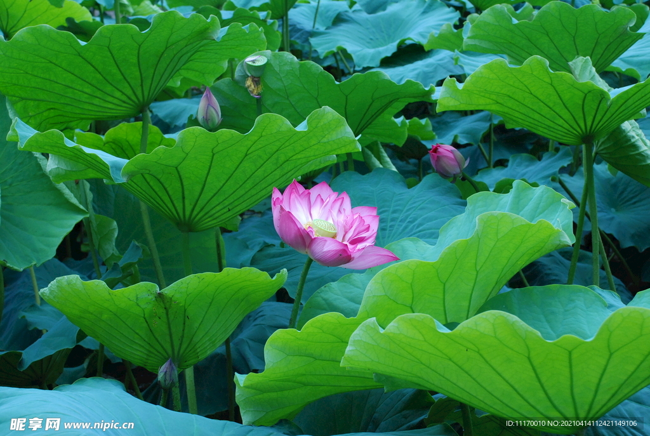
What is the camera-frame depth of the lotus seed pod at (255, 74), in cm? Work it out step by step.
Opposite edges: (259, 55), (252, 96)
Physical size across the view: about 7.5 cm
Apparent size = sqrt((259 - 252)^2 + (96 - 55)^2) = 42 px
Focal length: about 1950 px
Depth = focal length * physical size / apparent size = 1950 * 7.5 / 42 = 348.2 cm
